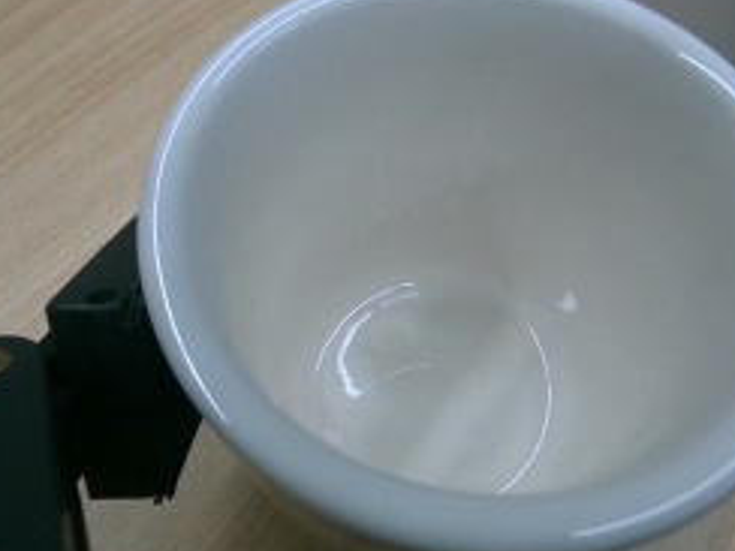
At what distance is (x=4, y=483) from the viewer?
5.9 centimetres

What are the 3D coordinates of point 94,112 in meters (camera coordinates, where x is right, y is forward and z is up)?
(-0.063, 0.153, 0.038)

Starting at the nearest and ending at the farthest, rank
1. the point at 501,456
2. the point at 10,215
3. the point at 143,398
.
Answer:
the point at 143,398
the point at 501,456
the point at 10,215

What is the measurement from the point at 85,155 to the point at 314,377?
0.257ft

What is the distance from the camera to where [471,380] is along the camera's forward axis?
109 millimetres

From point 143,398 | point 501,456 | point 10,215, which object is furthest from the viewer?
point 10,215

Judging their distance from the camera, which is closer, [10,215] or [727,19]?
[727,19]

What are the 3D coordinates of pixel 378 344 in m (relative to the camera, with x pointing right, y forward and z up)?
(0.002, 0.113, -0.012)

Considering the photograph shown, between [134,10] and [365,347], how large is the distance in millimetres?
115

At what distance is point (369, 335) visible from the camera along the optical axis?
11.4cm

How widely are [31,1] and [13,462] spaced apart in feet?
0.490

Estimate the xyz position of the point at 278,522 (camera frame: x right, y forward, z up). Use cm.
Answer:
(-1.5, 11.3, -4.1)

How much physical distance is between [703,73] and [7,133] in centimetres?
14.2

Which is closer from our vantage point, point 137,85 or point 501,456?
point 501,456

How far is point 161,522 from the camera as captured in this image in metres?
0.112

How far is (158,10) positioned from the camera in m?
0.170

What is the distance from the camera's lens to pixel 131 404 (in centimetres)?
7.9

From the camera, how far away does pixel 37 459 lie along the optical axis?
61mm

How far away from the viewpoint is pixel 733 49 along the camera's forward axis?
0.310ft

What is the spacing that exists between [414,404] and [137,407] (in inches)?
1.78

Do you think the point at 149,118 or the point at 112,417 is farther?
the point at 149,118

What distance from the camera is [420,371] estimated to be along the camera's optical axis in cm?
11.1
